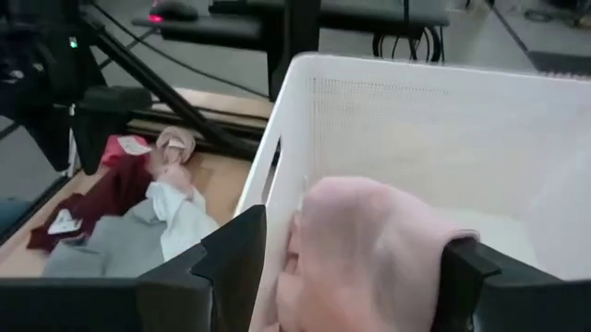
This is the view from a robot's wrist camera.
Could the gripper sweep through the whole left half of the photo and hit the part of the white garment at column 191, row 225?
=> Yes.
From the middle of the image, which direction, left or right, should a sideways sweep go so that it meets the maroon garment at column 117, row 192 on its way to the border?
=> Left.
Sorting the image centre and the maroon garment at column 117, row 192 by x ascending, which comes first, the centre or the object?
=> The object.
